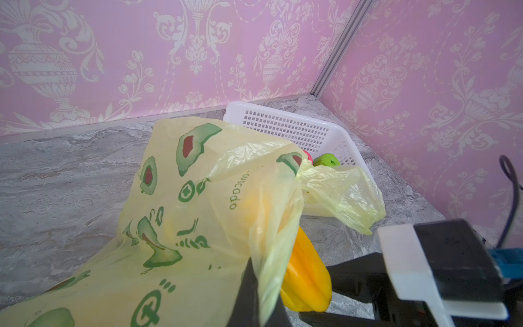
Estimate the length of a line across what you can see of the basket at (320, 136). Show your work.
Actual span ~ 35.1 cm
Edge pixels: (228, 104), (360, 154)
Span in the image = sqrt((360 - 228)**2 + (154 - 104)**2) = 141 px
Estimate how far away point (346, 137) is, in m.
0.511
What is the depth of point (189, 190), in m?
0.152
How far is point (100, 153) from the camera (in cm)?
38.7
